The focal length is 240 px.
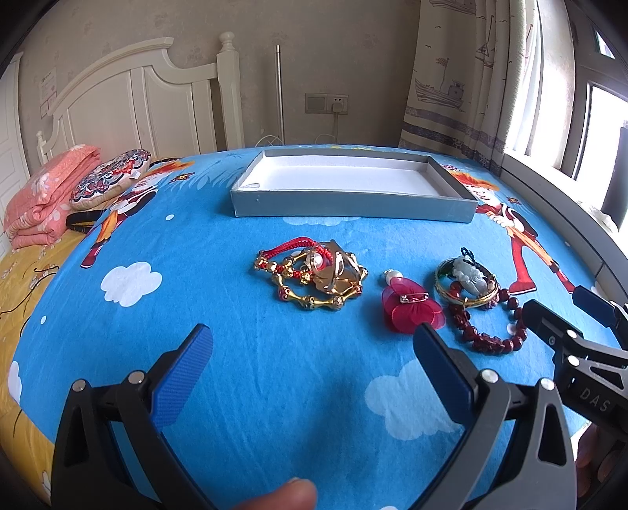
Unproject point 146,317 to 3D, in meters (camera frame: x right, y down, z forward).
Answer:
(-0.136, 0.048, 0.160)

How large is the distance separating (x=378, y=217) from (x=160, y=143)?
106.9 cm

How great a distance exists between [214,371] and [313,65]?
1016 millimetres

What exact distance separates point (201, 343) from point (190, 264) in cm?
13.0

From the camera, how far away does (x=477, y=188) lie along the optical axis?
0.354 m

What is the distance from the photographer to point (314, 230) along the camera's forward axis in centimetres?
24.3

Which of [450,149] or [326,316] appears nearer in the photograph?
[326,316]

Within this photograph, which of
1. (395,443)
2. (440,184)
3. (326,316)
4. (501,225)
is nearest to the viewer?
(395,443)

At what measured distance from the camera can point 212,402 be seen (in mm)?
117

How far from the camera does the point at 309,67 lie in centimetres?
72.9

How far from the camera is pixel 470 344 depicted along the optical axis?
0.140m

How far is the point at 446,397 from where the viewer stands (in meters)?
0.071

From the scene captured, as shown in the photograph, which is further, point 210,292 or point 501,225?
point 501,225

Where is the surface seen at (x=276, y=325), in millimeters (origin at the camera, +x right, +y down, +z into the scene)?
(-25, 46, 160)

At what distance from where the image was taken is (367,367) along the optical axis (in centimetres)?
13.6

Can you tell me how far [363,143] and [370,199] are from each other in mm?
832

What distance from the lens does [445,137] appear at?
0.600 meters

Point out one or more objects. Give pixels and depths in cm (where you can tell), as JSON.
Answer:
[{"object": "red cord", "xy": [311, 277]}, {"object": "empty grey tray", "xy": [353, 204], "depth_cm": 24.7}, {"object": "patterned cushion", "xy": [110, 178]}, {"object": "dark red bead bracelet", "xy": [489, 341]}, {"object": "jade pendant", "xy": [467, 281], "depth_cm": 16.3}, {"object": "folded pink blanket", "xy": [42, 196]}]
